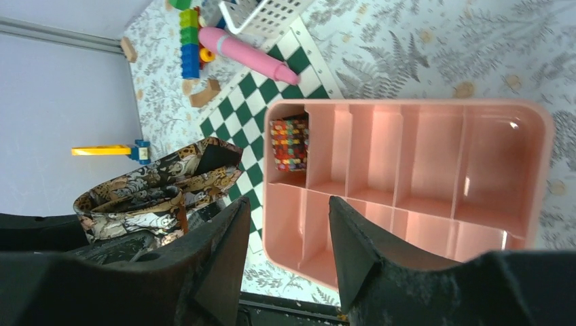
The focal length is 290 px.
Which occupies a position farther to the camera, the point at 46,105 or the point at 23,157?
the point at 46,105

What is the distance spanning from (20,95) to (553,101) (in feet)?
3.262

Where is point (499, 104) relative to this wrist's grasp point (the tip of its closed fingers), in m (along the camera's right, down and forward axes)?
(0.179, -0.071, 0.099)

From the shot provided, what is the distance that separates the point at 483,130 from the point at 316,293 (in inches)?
13.82

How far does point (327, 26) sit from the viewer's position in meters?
0.430

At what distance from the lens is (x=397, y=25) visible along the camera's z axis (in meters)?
0.371

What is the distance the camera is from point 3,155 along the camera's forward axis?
2.136 feet

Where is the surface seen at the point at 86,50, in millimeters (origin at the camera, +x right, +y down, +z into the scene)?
(-574, -325, 816)

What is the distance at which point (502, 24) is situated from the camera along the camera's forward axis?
30.6 cm

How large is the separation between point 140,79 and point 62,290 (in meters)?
0.875

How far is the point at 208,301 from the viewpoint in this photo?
0.249ft

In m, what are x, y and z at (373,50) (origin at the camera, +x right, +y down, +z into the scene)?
(0.112, -0.156, 0.393)

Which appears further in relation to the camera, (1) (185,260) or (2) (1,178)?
(2) (1,178)

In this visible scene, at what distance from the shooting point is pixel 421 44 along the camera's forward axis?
0.356m

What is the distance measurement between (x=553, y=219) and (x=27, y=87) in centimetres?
102.2

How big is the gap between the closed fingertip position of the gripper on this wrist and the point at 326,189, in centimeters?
25.8

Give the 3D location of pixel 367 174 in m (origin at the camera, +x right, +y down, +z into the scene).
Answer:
(0.105, 0.012, 0.404)

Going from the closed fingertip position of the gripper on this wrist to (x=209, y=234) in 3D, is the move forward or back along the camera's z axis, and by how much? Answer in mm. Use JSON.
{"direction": "back", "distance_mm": 56}

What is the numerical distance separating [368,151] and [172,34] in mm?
546

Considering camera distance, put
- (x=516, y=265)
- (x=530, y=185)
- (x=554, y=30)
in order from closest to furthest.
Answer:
(x=516, y=265) < (x=530, y=185) < (x=554, y=30)

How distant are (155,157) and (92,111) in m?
0.231

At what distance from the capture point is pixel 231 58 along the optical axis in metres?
0.525

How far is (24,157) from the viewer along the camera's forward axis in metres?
0.679

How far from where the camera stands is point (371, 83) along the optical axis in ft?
1.310

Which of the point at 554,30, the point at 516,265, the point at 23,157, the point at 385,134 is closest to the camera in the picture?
the point at 516,265

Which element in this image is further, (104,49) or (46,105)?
(104,49)

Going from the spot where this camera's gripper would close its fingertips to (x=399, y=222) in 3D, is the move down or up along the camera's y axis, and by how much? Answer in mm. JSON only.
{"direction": "down", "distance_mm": 51}
